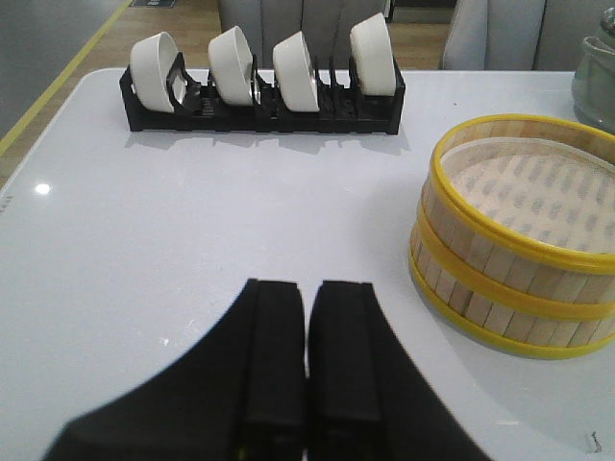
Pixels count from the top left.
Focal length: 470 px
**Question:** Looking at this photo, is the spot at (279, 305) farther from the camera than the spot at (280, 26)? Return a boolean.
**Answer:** False

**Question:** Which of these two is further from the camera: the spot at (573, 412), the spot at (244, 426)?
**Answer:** My answer is the spot at (573, 412).

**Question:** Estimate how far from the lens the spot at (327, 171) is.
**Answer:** It's roughly 641 millimetres from the lens.

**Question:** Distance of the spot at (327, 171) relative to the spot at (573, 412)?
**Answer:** ~385 millimetres

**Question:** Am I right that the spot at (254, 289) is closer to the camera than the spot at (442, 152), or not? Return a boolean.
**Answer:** True

